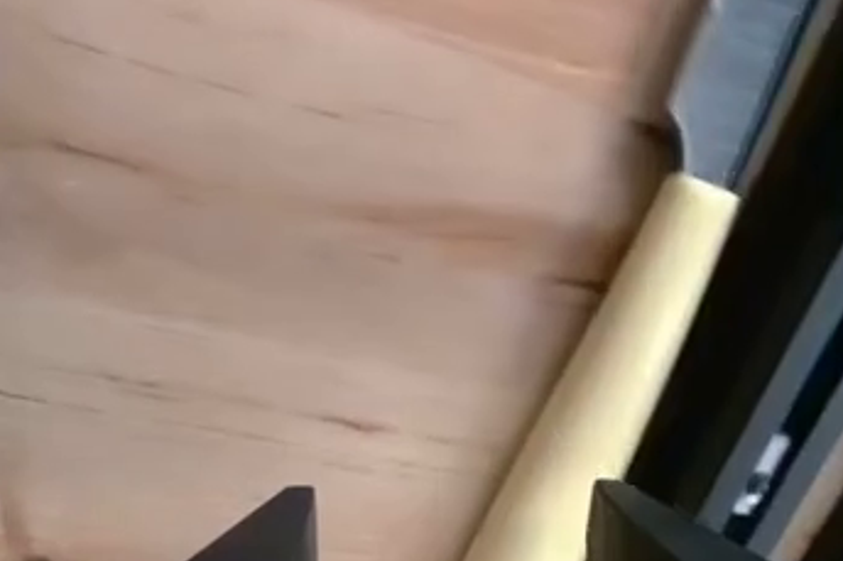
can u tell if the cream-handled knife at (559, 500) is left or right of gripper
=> Going by the photo, right.
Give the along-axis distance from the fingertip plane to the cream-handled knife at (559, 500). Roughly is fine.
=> 2 cm.
